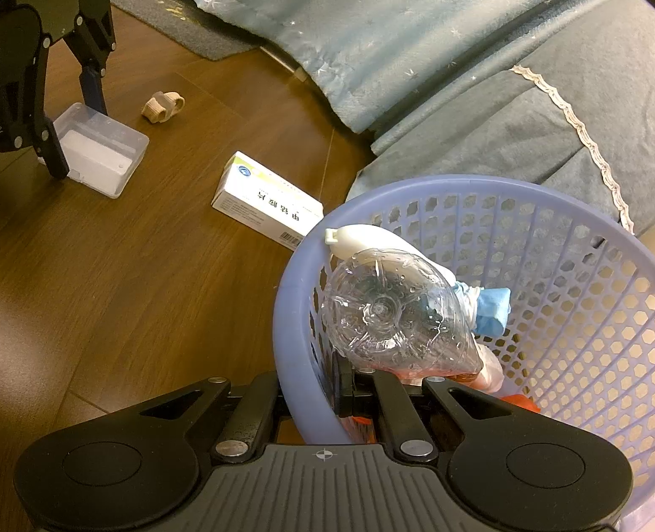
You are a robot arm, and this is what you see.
### Tell me the depth offset from point (136,309) to point (221,21).
I'd say 37.6 centimeters.

### Not the pixel distance, the real one: how far is point (214,57) from point (192,98)?
About 18.2 centimeters.

### I want the one farther from the camera, point (281,315) or point (214,57).
It's point (214,57).

### Does the gap between the lens and point (453,231) exceed 10 centimeters? Return a boolean.
true

### Point (219,277) closer than point (192,98)? Return a boolean.
true

